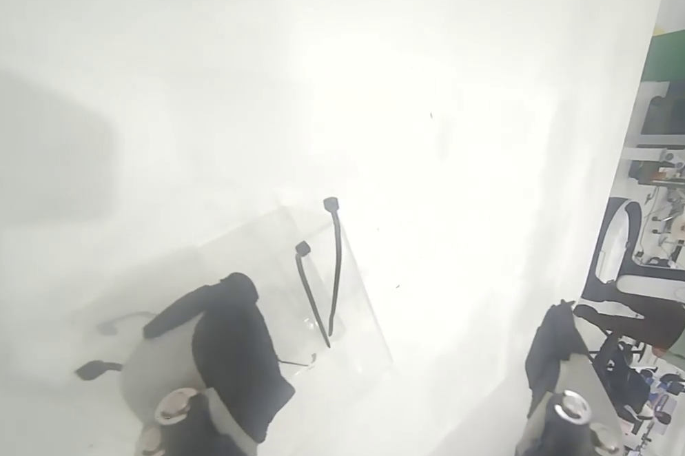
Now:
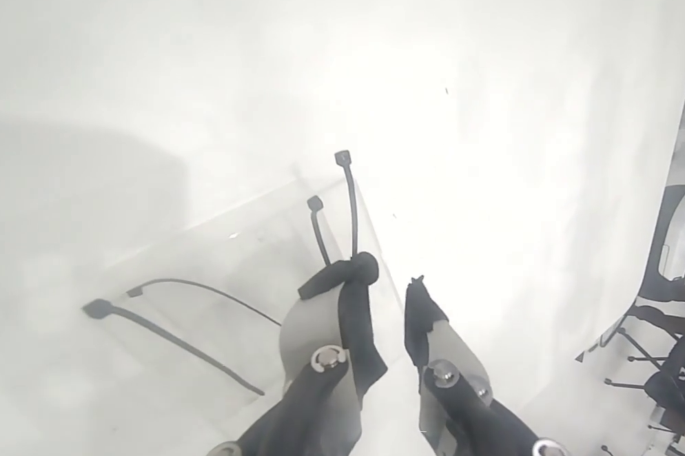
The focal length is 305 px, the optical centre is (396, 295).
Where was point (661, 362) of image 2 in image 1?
[594, 355]
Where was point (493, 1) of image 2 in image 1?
[474, 36]
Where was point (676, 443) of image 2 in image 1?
hidden
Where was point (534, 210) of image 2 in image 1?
[498, 226]
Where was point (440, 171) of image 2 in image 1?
[420, 190]
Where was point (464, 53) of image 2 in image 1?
[446, 82]
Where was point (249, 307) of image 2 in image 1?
hidden
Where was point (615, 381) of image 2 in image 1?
hidden
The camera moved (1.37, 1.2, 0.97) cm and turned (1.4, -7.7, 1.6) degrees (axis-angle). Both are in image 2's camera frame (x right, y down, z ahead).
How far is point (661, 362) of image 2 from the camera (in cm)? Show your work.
Match in image 1: (594, 355)
Lens distortion: small
Without the rotation = (594, 355) rotated by (-1.4, 7.7, -1.6) degrees = (662, 363)
Disparity in x = 662 - 661 = 1 px, too small to triangulate
Depth by eye ≈ 280.3 cm
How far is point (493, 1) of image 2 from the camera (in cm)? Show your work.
Match in image 1: (474, 36)
Lens distortion: small
Without the rotation = (474, 36) rotated by (-1.4, 7.7, -1.6) degrees = (510, 35)
Disparity in y = 35 - 1 = 34 px
Pixels from centre = 35 - 295 = -260 px
Depth = (focal length * move down - pixels from centre * move ahead) / disparity = (305 * 1.2 - (-260) * 0.97) / 34 = (366 - (-252.2)) / 34 = 618.2 / 34 = 18.2 cm
